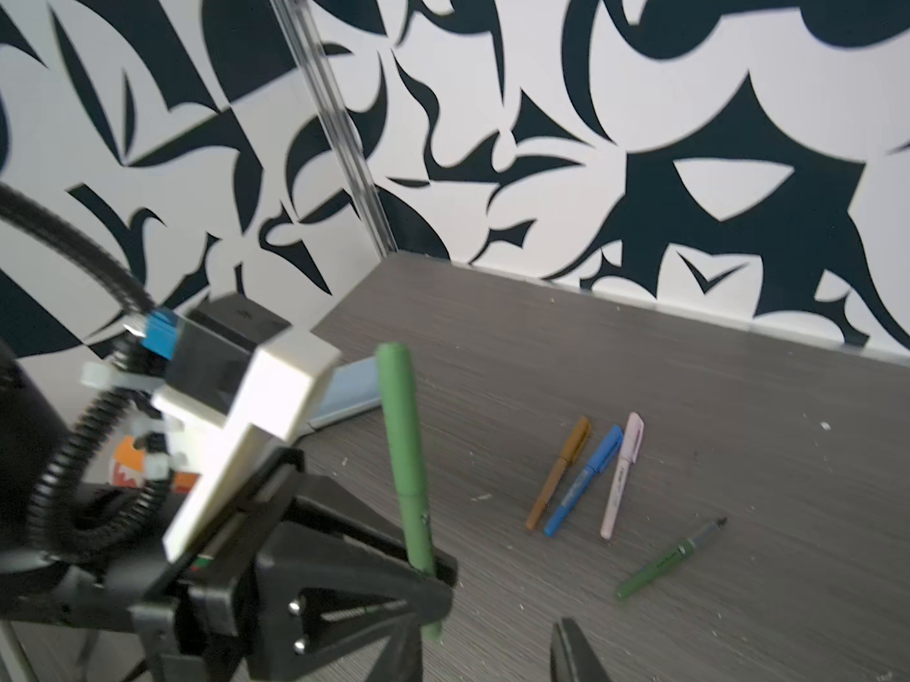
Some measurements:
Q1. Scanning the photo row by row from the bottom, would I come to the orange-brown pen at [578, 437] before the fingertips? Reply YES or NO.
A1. NO

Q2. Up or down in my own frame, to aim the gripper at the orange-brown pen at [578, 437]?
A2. Down

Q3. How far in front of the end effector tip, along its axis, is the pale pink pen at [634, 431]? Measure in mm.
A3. Approximately 343mm

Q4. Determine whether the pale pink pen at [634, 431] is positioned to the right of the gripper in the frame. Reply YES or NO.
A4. YES

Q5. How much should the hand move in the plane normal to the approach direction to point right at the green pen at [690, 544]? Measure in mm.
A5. 175mm right; 202mm down

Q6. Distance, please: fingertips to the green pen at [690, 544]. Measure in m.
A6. Approximately 0.353m

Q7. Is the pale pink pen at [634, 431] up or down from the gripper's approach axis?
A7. Down

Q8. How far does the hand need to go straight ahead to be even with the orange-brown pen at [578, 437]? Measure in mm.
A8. Approximately 350mm

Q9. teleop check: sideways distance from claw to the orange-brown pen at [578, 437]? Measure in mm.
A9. 91mm right

